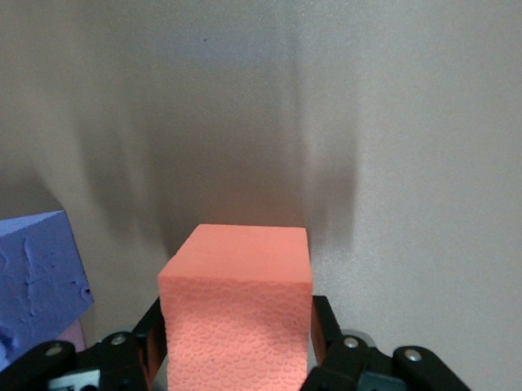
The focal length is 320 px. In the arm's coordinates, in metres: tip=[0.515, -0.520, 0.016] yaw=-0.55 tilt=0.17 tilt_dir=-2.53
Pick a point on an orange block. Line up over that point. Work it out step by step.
Orange block: at (236, 284)
Spot straight below the gripper: (243, 318)
Error right in the image ≈ 0.003 m
Error up in the image ≈ 0.038 m
Image right, in the arm's axes = (cos(yaw), sin(yaw)) = (cos(-0.55), sin(-0.55)) = (0.853, -0.523)
Image up, in the arm's axes = (-sin(yaw), cos(yaw)) = (0.523, 0.853)
Move = error right × image right + error up × image up = 0.003 × (0.853, -0.523) + 0.038 × (0.523, 0.853) = (0.022, 0.031) m
Goal = tip + move = (0.515, -0.520) + (0.022, 0.031) = (0.537, -0.489) m
Length of the move = √(0.022² + 0.031²) = 0.038 m
Lined up already (within 0.02 m)? 0.038 ≥ 0.02, so no
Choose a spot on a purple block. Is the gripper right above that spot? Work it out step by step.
Purple block: at (46, 295)
Spot straight below the gripper: (243, 318)
Error right in the image ≈ -0.101 m
Error up in the image ≈ 0.014 m
Image right, in the arm's axes = (cos(yaw), sin(yaw)) = (cos(-0.55), sin(-0.55)) = (0.853, -0.523)
Image up, in the arm's axes = (-sin(yaw), cos(yaw)) = (0.523, 0.853)
Move = error right × image right + error up × image up = -0.101 × (0.853, -0.523) + 0.014 × (0.523, 0.853) = (-0.079, 0.065) m
Goal = tip + move = (0.515, -0.520) + (-0.079, 0.065) = (0.436, -0.455) m
Length of the move = √((-0.079)² + 0.065²) = 0.102 m
Lined up (within 0.02 m)? 0.102 ≥ 0.02, so no
